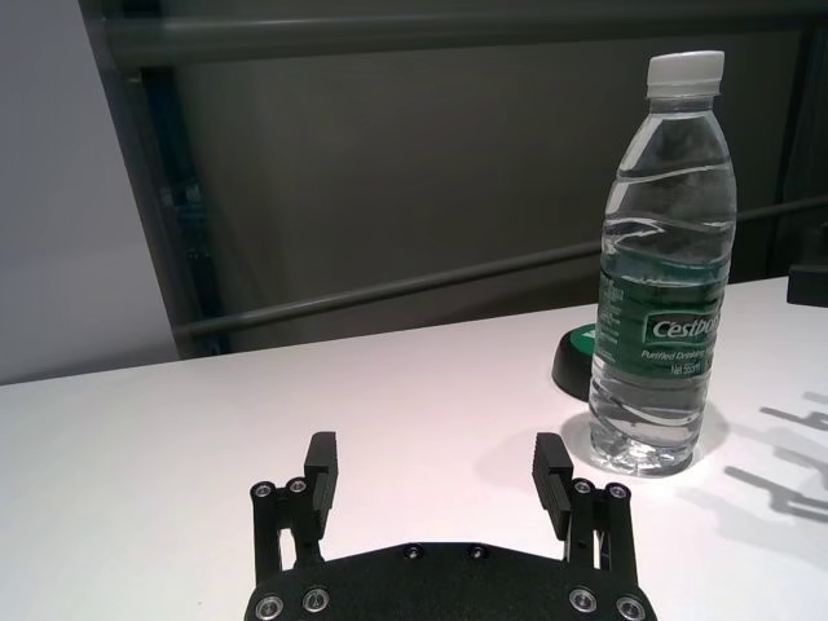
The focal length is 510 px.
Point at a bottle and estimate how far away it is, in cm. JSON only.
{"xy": [670, 203], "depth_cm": 24.5}
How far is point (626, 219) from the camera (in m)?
0.259
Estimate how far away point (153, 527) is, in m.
0.296
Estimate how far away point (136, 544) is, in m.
0.284
